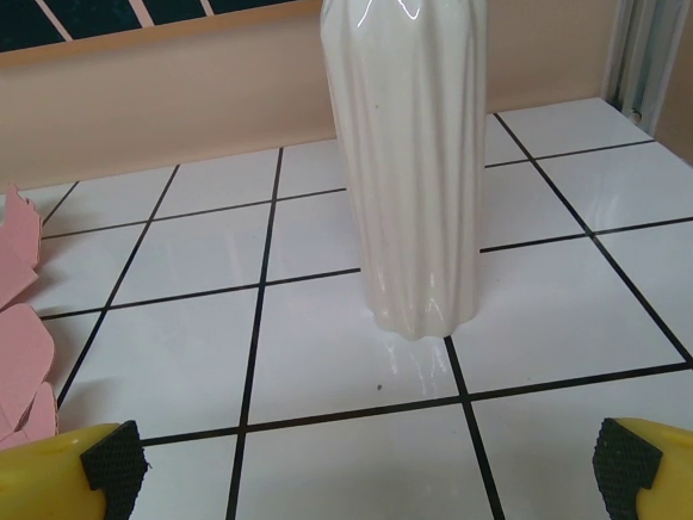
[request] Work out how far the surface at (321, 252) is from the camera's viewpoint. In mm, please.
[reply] Close to 306 millimetres.
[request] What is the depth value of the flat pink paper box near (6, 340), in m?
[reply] 0.277 metres or so.
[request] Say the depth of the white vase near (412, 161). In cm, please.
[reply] It's 17.3 centimetres away.
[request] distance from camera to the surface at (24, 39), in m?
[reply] Roughly 0.419 metres from the viewpoint.
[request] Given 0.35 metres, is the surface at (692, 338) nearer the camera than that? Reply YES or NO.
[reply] YES
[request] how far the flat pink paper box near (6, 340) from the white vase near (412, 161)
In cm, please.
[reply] Roughly 26.0 centimetres in a straight line.
